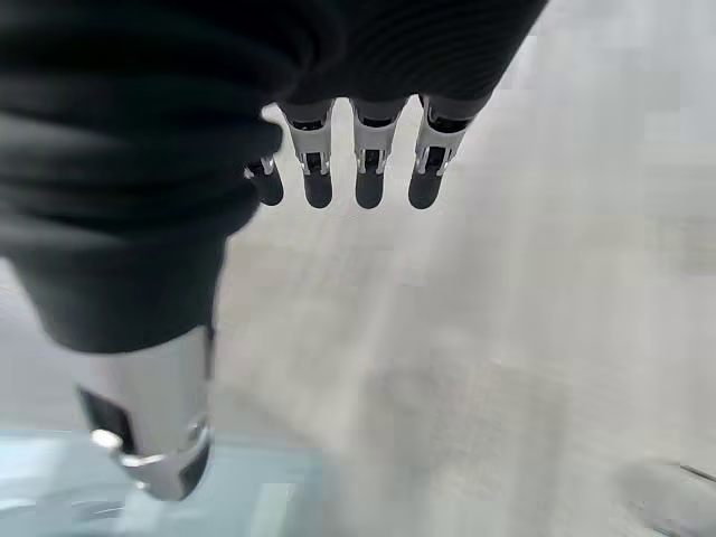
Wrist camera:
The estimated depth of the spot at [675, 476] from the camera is 0.491 m.
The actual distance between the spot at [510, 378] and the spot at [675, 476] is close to 0.243 m.
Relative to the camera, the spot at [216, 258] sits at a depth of 0.066 m.
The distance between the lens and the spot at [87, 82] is 0.042 m.
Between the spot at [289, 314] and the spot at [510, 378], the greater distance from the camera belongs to the spot at [289, 314].
